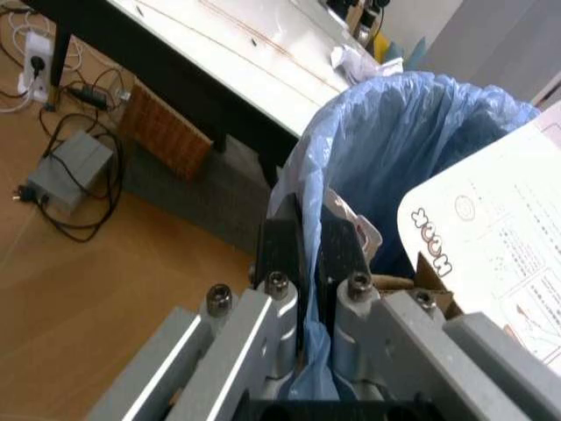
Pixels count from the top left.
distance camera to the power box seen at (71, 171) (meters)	0.937
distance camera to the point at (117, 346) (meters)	0.815
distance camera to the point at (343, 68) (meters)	0.597
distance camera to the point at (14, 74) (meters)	1.046
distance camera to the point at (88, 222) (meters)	0.937
